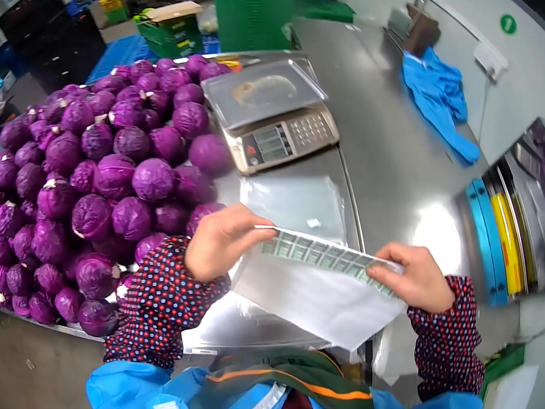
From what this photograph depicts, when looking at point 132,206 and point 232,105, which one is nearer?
point 132,206

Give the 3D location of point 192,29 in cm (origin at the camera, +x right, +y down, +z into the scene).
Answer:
(-73.7, -179.9, 197.0)

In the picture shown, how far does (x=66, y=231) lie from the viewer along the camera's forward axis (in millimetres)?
502

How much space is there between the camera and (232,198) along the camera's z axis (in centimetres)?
68.2

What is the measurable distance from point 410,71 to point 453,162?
0.499 m

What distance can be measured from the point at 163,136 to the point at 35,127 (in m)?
0.519

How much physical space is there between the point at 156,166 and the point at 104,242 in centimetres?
24.3

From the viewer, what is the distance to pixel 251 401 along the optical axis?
0.189 m

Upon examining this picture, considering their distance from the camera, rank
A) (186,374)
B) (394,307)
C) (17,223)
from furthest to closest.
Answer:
(17,223) → (394,307) → (186,374)

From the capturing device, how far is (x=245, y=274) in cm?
41.8

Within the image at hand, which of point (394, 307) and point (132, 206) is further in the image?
point (132, 206)

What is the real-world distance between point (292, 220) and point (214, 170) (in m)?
0.251

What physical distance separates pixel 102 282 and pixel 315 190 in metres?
0.618

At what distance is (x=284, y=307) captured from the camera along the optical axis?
1.402 feet

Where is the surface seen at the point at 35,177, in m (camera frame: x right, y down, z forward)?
(-0.697, -0.092, 0.479)

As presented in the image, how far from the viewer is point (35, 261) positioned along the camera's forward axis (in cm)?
46.8

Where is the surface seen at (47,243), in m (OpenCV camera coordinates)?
(-0.561, 0.094, 0.425)

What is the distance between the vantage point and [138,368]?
9.17 inches

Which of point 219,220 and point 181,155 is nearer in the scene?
point 219,220

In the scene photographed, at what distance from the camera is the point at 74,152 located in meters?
0.503

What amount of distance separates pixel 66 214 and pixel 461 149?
4.814 feet

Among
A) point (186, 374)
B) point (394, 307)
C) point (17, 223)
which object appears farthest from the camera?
point (17, 223)

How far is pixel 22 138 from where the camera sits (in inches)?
19.46
